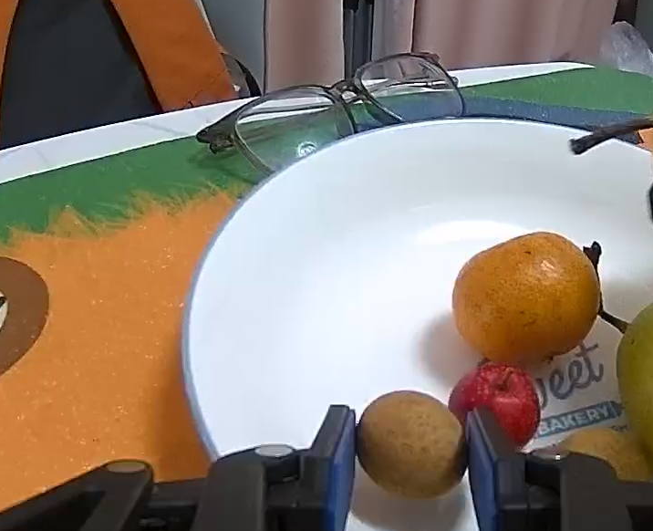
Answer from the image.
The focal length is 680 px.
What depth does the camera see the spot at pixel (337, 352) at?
about 19.7 centimeters
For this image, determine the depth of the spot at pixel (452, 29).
about 160.5 centimeters
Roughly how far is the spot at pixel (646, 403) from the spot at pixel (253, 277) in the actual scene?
about 11.1 centimeters
